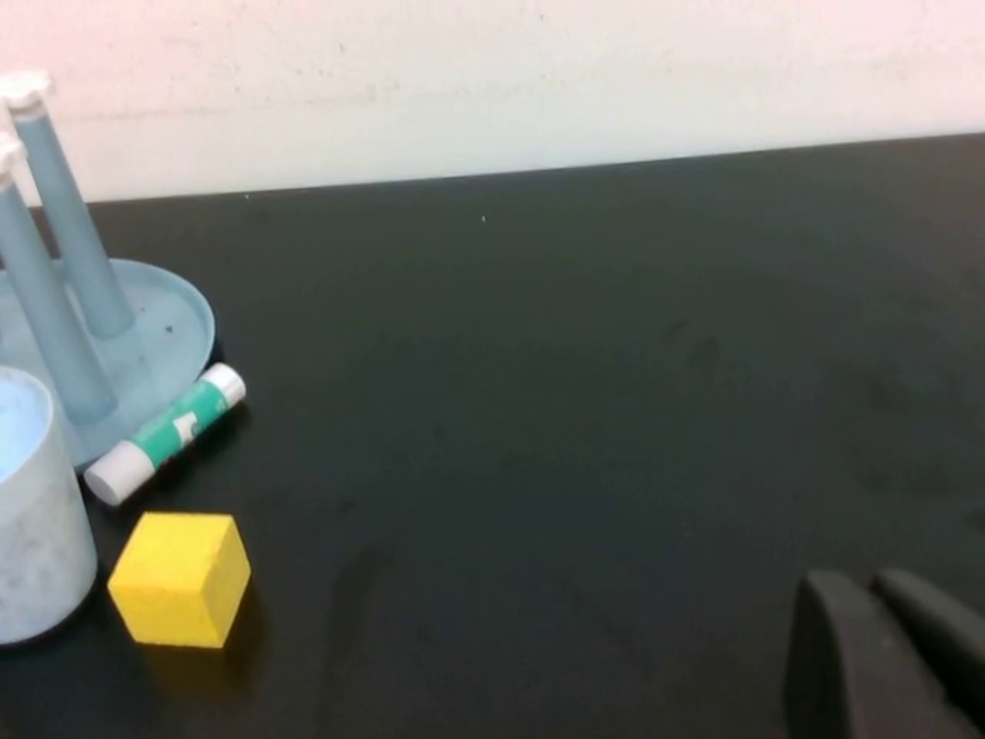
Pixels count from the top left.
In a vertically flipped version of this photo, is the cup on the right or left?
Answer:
left
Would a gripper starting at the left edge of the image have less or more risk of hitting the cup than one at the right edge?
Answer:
more
